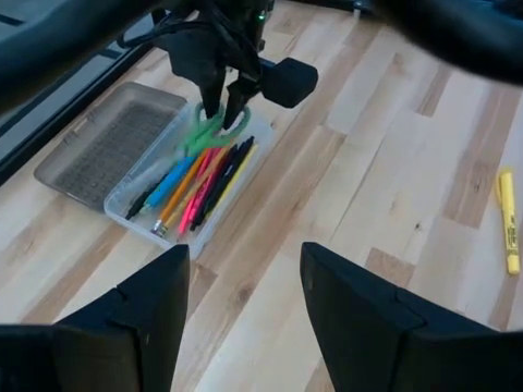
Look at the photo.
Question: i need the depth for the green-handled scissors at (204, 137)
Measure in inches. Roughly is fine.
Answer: Roughly 17 inches.

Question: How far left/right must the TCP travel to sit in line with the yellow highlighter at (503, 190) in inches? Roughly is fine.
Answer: Right 13 inches.

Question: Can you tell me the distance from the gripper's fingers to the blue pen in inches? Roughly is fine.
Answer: Roughly 14 inches.

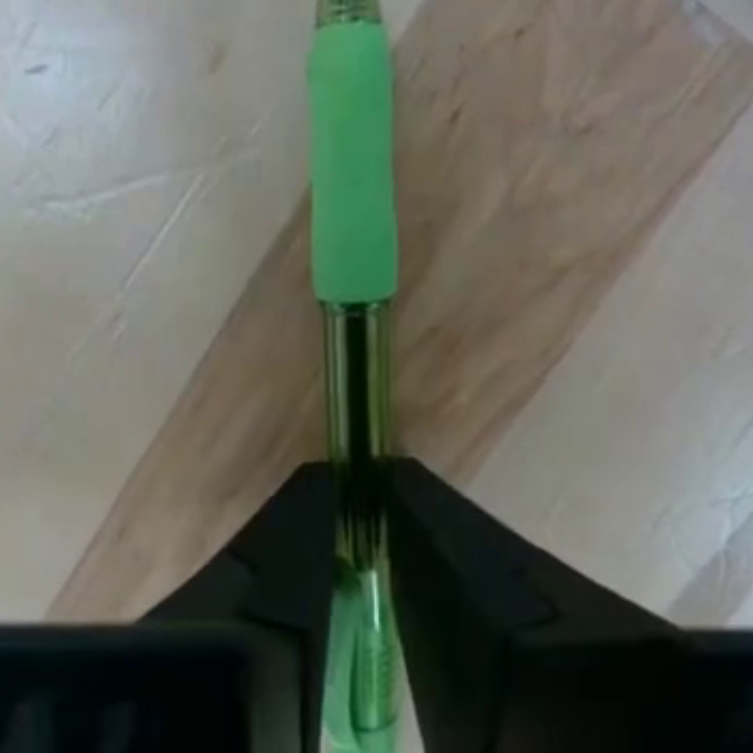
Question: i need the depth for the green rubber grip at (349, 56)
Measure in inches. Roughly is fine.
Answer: Roughly 3 inches.

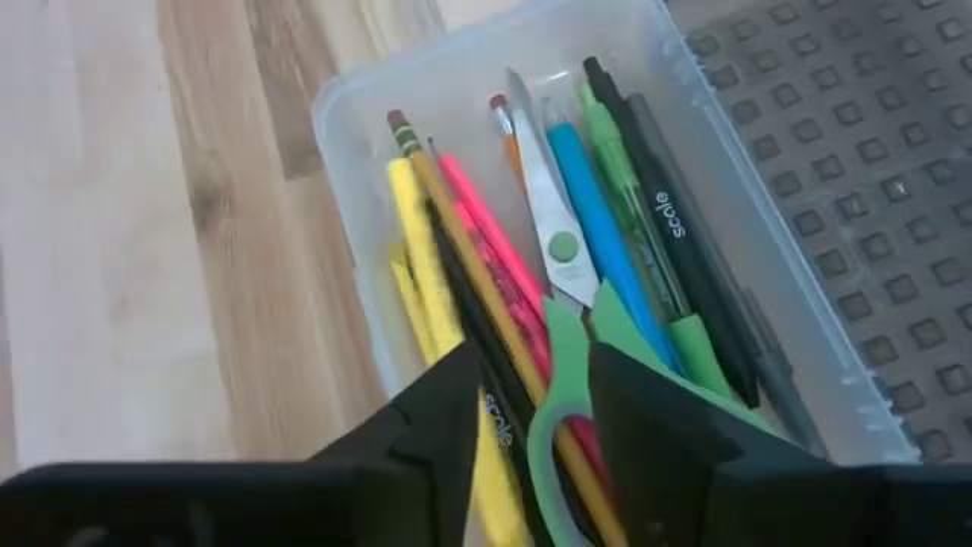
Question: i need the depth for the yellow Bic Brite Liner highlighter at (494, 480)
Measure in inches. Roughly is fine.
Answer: Roughly 6 inches.

